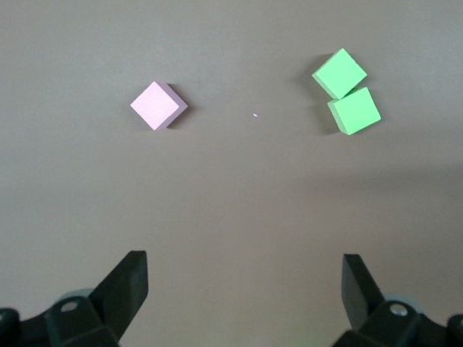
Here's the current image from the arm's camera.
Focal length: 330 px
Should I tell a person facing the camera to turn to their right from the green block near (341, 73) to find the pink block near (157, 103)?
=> yes
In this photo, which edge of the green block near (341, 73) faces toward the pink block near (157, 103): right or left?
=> left
